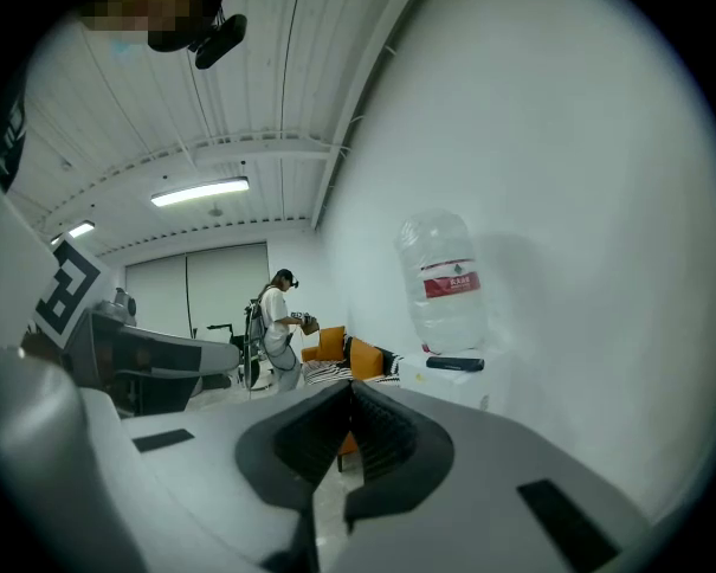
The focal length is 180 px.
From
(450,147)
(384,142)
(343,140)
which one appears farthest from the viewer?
(343,140)

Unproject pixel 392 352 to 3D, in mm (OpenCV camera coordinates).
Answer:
(267, 510, 1325)

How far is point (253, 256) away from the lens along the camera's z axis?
3.068 m

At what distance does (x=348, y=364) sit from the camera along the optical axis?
6.449ft

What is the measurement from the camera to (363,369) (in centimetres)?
134.7

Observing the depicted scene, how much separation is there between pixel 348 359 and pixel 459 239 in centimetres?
189.9

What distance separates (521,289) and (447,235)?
12.21 inches

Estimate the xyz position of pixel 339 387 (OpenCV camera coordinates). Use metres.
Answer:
(-0.011, 0.059, 0.095)

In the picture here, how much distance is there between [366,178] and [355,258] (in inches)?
31.04

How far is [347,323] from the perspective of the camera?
2407 millimetres

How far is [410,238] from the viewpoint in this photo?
0.572 m

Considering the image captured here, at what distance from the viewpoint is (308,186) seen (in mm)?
2395

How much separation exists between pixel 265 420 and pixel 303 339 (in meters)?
3.072

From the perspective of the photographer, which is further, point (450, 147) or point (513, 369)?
point (450, 147)

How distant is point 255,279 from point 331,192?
2050mm

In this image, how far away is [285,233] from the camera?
319.0cm

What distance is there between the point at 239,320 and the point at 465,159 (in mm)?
3593

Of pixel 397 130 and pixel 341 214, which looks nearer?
pixel 397 130

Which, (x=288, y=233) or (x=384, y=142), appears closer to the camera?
(x=384, y=142)

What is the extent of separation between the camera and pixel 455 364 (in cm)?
45.9

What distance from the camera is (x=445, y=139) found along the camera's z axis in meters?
0.643

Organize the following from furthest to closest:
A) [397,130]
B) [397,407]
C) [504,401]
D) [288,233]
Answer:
1. [288,233]
2. [397,130]
3. [504,401]
4. [397,407]

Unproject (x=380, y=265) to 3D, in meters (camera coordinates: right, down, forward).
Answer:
(0.177, -0.163, 1.395)
